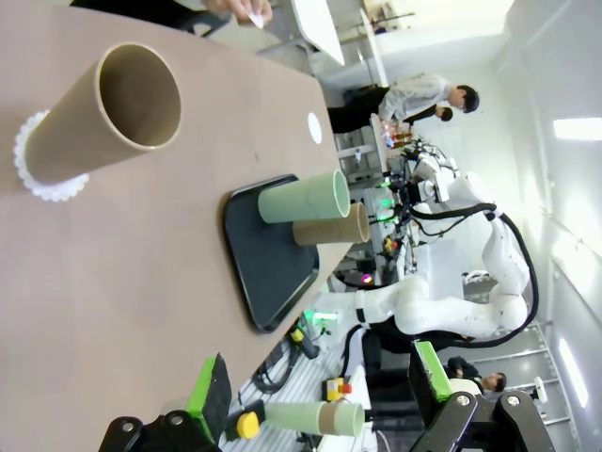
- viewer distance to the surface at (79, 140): 205 millimeters.
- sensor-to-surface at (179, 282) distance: 437 millimeters.
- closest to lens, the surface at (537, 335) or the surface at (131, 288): The surface at (131, 288).
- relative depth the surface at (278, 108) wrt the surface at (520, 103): -2828 millimeters.
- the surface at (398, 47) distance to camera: 3410 millimeters.
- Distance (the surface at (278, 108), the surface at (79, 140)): 644 millimeters.
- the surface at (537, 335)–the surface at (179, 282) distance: 4795 millimeters.
